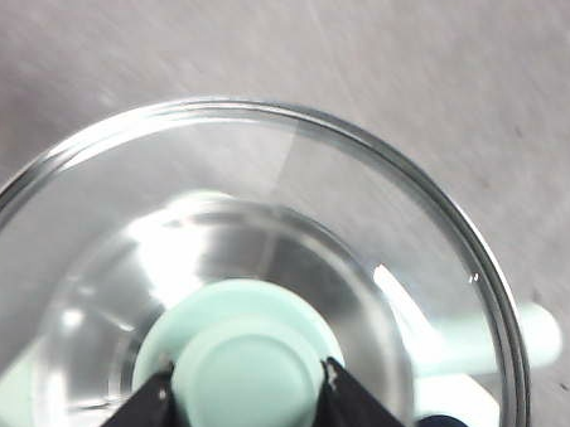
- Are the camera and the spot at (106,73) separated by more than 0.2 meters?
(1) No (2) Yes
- (2)
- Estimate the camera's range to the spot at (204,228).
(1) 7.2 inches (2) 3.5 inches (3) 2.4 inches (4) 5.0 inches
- (1)
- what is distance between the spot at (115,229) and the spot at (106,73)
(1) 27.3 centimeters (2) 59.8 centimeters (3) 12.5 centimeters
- (1)
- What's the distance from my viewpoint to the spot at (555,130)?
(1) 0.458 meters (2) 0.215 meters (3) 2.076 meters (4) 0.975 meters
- (1)
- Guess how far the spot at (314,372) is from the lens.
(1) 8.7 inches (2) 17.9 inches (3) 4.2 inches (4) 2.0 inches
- (3)
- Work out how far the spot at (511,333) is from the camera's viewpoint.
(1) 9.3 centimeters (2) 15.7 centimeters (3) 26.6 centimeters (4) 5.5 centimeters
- (2)
